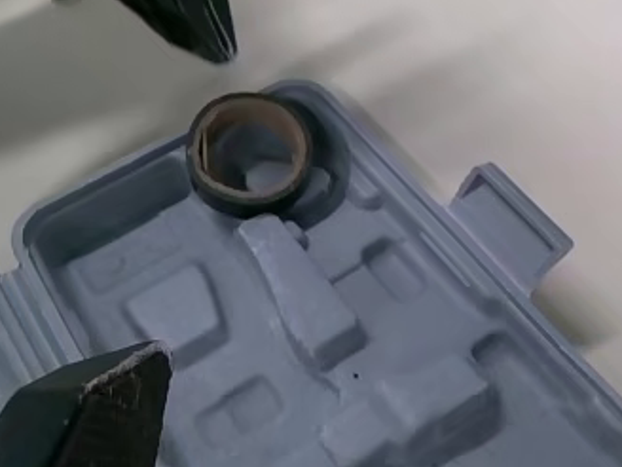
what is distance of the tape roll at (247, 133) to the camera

Maybe 263 mm.

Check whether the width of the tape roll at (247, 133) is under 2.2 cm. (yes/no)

No.

